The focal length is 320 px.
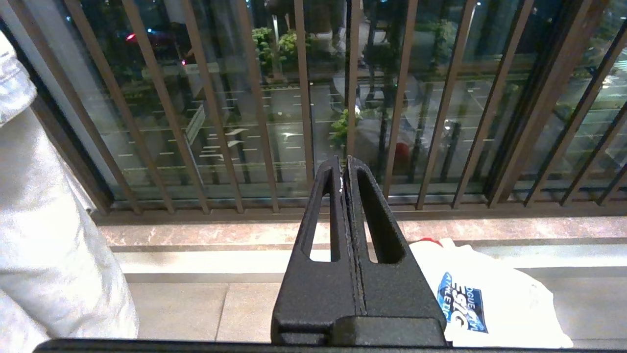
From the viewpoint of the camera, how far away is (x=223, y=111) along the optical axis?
917 millimetres

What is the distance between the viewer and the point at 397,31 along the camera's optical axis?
761mm

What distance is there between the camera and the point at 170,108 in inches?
35.67

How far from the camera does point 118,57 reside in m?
0.82

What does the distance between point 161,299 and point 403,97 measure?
1182mm

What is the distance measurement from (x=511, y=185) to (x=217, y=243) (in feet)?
3.41

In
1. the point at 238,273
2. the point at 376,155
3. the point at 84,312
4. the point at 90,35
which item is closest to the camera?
the point at 84,312

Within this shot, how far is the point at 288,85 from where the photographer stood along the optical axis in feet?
2.81

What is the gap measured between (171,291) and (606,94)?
1.60 meters

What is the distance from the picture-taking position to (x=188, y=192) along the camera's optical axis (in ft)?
3.79

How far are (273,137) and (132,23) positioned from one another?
44.6cm

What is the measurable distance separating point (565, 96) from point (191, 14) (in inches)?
39.49

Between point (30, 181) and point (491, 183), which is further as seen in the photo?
point (491, 183)

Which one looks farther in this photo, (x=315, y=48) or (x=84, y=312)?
(x=315, y=48)

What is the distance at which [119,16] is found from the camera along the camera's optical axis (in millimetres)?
753

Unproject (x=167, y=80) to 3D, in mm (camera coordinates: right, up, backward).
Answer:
(-385, 264, -856)

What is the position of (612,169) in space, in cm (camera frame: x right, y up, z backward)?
(99.1, 3.2, -104.5)

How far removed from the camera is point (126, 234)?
1.19 meters

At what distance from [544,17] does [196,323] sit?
1.43m

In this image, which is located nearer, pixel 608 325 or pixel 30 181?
pixel 30 181

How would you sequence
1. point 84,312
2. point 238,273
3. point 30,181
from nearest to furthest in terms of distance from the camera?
1. point 30,181
2. point 84,312
3. point 238,273

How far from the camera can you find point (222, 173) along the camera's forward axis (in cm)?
108.3

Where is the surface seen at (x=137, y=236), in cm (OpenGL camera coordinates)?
(-64.1, -20.9, -118.0)
